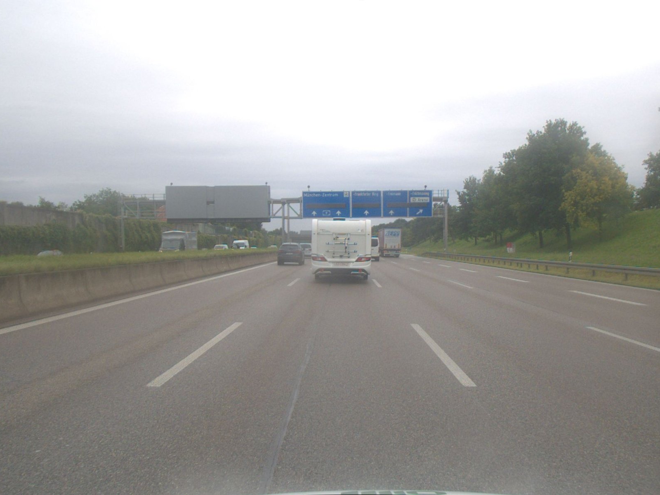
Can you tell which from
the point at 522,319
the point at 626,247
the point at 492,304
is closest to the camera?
the point at 522,319

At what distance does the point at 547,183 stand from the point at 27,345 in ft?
212

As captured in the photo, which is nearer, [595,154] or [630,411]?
[630,411]

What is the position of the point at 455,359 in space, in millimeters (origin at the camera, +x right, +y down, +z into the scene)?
(1716, 1459, 9066)

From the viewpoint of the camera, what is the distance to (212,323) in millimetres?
13101

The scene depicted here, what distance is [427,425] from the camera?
5.67m

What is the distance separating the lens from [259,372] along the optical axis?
8233mm

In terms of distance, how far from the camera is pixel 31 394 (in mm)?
6851

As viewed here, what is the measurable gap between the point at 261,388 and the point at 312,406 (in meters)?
0.96

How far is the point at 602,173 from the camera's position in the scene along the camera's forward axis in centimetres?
6419

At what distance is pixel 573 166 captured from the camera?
66.6m

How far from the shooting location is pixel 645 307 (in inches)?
680

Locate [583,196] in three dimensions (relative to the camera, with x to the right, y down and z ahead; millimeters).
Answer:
(25713, -4904, 66552)

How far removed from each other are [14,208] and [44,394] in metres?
74.8

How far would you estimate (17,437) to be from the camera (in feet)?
17.8

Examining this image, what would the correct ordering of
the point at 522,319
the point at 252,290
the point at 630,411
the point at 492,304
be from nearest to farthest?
the point at 630,411
the point at 522,319
the point at 492,304
the point at 252,290

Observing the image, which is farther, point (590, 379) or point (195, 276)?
point (195, 276)

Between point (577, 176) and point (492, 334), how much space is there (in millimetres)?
59428

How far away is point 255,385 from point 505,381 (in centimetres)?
285

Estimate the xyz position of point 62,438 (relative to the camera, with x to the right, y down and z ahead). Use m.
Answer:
(-2.09, 1.43, 5.33)

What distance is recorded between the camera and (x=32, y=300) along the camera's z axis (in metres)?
14.2

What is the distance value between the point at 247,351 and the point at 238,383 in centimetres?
225

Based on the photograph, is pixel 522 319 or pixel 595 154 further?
pixel 595 154
